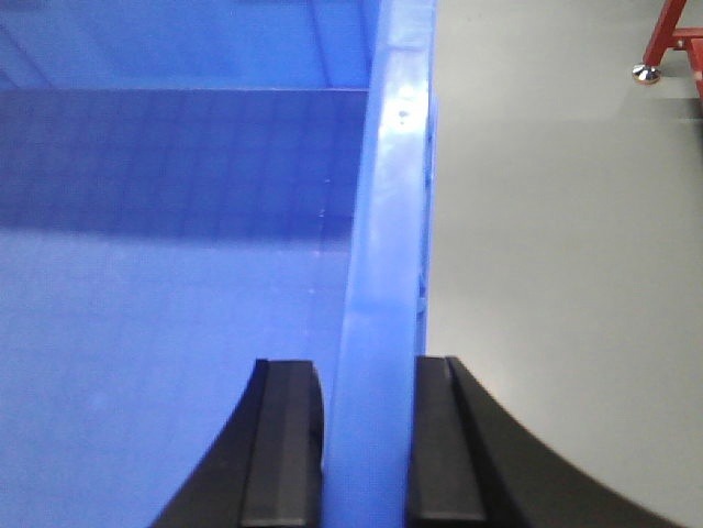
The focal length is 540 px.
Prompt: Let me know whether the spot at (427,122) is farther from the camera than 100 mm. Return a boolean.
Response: true

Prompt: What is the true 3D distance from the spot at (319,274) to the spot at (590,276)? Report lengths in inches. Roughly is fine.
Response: ~35 in

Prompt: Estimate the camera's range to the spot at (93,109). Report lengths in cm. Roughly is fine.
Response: Its depth is about 36 cm.

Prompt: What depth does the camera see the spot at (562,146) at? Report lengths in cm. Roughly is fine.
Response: The spot at (562,146) sits about 112 cm away.

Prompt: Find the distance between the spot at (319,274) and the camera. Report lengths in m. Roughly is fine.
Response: I'd estimate 0.29 m.

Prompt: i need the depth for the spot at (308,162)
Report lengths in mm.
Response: Maybe 318 mm.

